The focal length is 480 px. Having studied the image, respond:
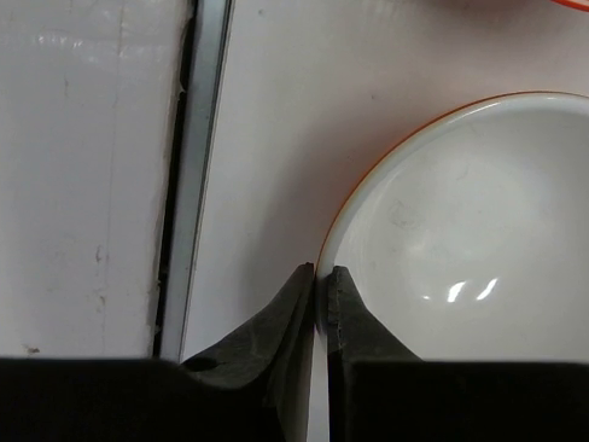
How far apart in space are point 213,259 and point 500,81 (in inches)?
5.04

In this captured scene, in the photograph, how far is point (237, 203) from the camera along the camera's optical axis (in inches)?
7.17

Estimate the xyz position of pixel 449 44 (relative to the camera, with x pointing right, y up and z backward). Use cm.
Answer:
(5.4, 6.2, -16.0)

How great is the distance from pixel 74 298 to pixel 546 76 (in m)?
0.197

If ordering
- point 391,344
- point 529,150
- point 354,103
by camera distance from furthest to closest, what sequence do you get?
point 354,103 > point 529,150 > point 391,344

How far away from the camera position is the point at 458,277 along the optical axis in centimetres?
17.5

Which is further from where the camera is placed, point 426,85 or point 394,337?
point 426,85

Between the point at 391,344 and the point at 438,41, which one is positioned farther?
the point at 438,41

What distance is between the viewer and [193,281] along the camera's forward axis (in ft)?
0.642

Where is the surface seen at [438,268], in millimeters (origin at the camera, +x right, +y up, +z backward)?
(54, -18, -174)

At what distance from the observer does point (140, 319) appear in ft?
0.647

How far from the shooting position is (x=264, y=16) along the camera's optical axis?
0.507ft

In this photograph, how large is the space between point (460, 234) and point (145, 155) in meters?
0.115

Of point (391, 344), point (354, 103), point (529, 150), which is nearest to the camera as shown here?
point (391, 344)

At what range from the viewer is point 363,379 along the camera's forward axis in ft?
0.108

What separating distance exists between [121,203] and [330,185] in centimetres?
7.6

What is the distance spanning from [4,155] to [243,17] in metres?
0.092

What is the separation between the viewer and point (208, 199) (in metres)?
0.181

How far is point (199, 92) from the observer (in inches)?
6.45

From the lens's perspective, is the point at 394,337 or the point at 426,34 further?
the point at 426,34

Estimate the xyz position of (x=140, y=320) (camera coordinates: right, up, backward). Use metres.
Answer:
(-0.062, -0.040, -0.197)

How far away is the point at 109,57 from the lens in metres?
0.154

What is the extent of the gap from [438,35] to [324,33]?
0.130 ft
